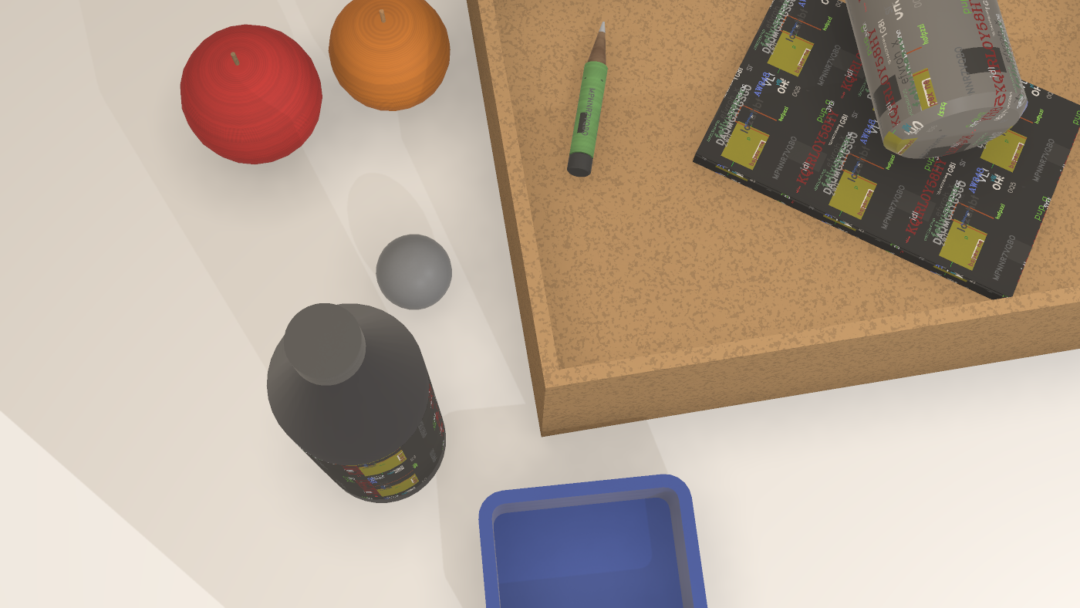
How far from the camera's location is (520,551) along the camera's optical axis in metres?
0.63

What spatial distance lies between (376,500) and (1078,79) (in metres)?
0.50

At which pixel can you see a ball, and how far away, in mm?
(413, 271), 633 mm

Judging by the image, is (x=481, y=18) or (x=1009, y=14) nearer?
(x=481, y=18)

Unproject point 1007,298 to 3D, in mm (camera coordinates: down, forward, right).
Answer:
(-2, 550, 223)

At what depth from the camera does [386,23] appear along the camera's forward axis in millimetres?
651

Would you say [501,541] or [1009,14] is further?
[1009,14]

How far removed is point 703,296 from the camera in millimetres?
672

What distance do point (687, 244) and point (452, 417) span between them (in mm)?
171

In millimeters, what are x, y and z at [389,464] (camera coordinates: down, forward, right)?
(75, 537, -70)

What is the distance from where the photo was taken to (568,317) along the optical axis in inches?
26.24

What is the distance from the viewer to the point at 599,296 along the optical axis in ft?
2.20

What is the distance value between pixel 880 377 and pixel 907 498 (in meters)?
0.07

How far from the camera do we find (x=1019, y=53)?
0.72m

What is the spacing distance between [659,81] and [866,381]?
22.0 centimetres

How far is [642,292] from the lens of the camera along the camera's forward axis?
67.2 centimetres

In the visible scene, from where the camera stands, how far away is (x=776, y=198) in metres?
0.69

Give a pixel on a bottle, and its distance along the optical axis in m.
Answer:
(358,400), 0.474 m

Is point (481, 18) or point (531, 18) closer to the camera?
point (481, 18)
